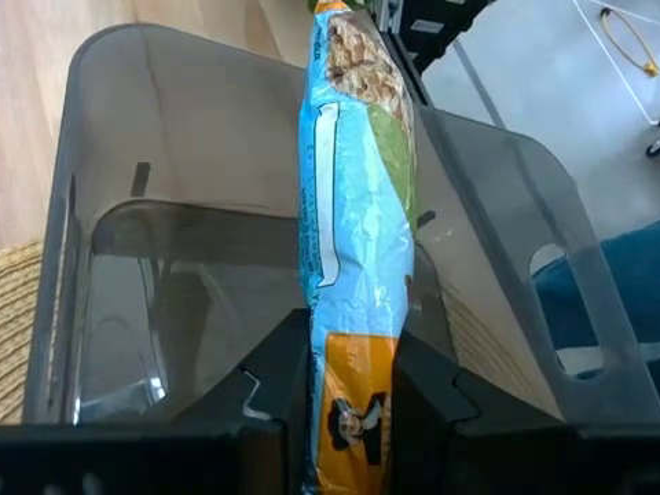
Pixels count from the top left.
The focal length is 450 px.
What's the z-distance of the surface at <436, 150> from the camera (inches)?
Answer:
The camera is 7.7 in from the surface at <436, 150>.
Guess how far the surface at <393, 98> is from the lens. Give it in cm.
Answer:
9.8 cm, roughly.
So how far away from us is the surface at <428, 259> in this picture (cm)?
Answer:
Depth: 25.4 cm.
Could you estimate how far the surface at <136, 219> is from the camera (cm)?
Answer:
That's 17.6 cm.
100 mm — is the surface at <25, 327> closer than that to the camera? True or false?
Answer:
false
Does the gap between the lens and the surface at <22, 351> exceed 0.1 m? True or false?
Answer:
true
